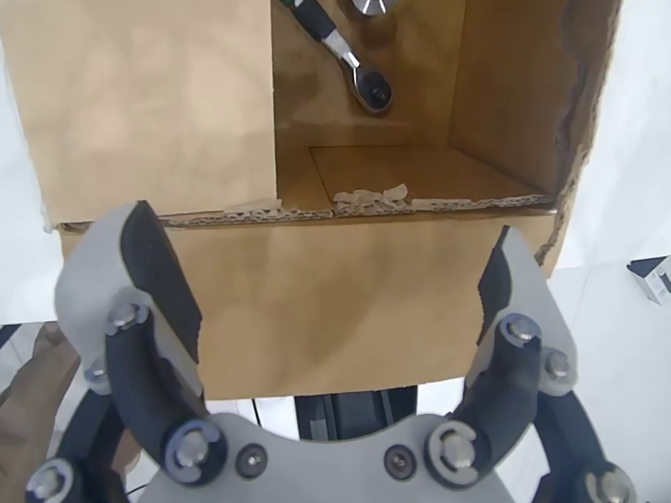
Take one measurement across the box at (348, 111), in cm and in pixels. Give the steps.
Real size ≈ 31.2 cm
Opposite edges: (20, 111), (595, 111)
Size in the image = 595 − 20 = 575 px
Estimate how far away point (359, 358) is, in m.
0.233
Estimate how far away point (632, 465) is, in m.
2.089
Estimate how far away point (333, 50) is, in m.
0.301
